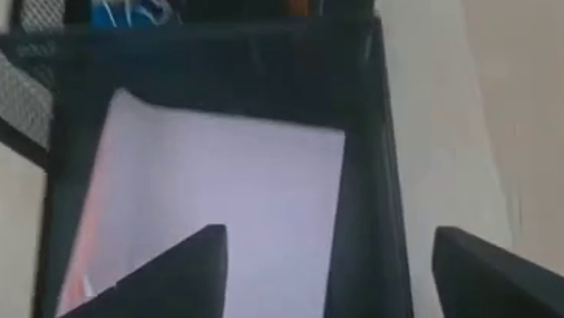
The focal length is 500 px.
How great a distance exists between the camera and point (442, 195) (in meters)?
0.15

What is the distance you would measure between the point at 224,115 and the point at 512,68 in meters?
0.09

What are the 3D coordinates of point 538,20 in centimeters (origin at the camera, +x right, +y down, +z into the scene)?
(8.6, -4.6, 17.0)

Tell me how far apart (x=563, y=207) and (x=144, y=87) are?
0.13 meters

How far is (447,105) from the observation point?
0.16 meters

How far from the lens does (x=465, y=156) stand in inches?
6.17

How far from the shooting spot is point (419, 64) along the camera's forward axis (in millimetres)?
168

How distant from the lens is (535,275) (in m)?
0.08

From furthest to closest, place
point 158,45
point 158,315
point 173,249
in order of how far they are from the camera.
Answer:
point 158,45 > point 173,249 > point 158,315

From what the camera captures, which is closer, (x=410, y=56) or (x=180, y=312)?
(x=180, y=312)

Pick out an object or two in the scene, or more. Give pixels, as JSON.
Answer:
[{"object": "compartment wall", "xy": [391, 212]}]

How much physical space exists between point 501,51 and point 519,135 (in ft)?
0.10

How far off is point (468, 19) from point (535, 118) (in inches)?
1.59

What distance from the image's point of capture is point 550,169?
0.503 ft

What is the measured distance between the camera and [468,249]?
0.09 metres

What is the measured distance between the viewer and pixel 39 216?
0.16 metres

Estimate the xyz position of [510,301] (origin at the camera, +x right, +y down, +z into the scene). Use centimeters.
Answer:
(3.5, 2.2, 7.5)

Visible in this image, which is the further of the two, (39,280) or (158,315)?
(39,280)
